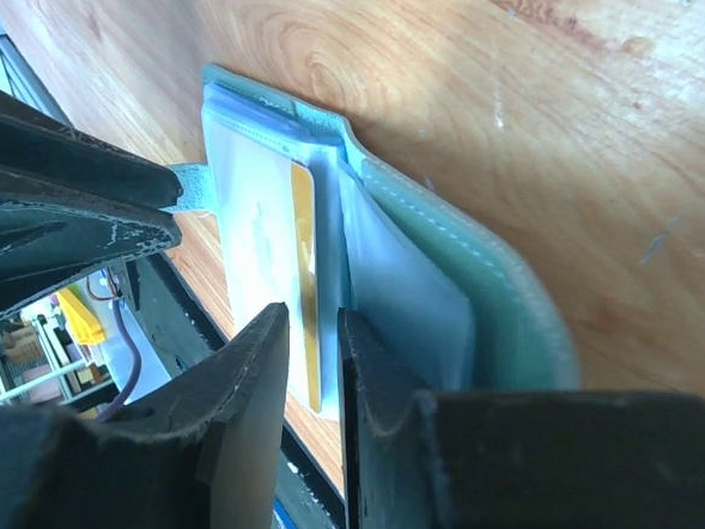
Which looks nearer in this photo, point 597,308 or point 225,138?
point 597,308

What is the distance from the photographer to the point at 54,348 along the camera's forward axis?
4387 millimetres

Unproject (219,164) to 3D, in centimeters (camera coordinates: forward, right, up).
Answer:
(16.4, -4.3, 3.2)

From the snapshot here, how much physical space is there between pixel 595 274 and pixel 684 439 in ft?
0.194

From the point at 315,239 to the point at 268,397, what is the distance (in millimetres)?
42

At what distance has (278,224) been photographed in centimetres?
14.3

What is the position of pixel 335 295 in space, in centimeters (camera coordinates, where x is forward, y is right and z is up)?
(14.0, -0.5, -0.8)

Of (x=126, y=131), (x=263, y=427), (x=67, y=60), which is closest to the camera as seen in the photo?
(x=263, y=427)

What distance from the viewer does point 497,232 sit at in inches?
4.00

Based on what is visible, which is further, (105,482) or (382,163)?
(382,163)

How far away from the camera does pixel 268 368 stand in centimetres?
10.9

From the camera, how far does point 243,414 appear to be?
8.0cm

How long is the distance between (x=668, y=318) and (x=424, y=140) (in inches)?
2.17

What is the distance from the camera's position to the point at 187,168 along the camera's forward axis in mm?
195

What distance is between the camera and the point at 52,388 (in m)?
4.264

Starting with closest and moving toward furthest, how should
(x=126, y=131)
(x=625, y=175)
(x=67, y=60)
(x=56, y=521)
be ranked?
(x=56, y=521) → (x=625, y=175) → (x=126, y=131) → (x=67, y=60)

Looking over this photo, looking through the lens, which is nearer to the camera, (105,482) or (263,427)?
(105,482)

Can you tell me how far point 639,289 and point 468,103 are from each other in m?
0.043

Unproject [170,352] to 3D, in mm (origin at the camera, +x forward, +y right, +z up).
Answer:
(387, -139, -67)

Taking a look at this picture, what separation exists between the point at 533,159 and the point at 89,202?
0.124 m

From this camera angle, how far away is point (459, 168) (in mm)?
103

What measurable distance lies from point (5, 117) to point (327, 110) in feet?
0.318

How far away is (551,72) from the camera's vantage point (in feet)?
0.266
